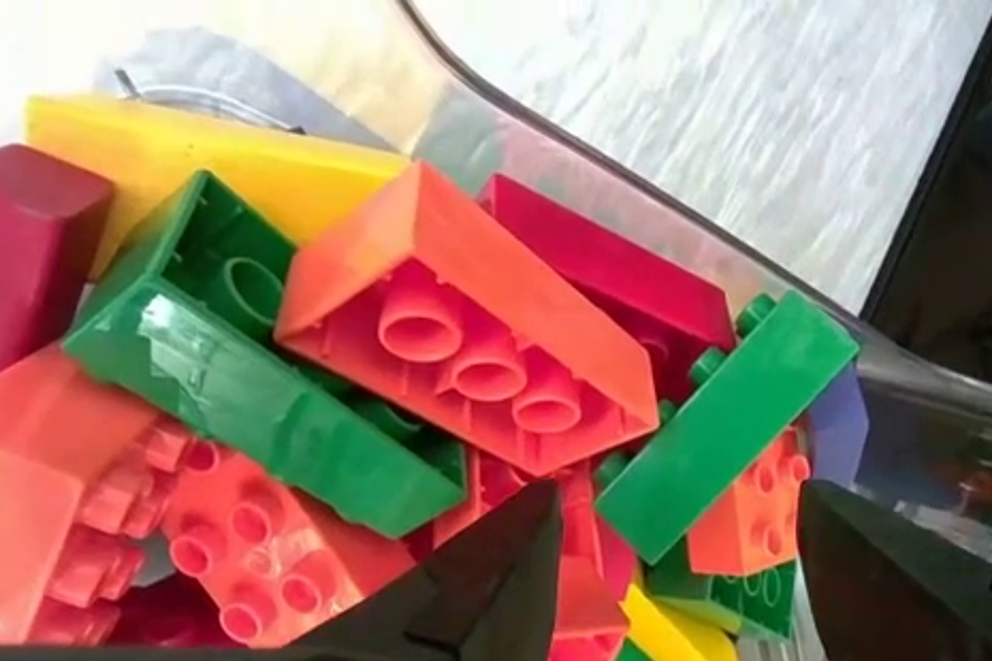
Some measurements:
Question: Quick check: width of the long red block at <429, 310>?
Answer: 1.4 inches

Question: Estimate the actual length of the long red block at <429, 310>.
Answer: 2.6 inches

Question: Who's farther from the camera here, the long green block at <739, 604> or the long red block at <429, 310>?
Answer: the long green block

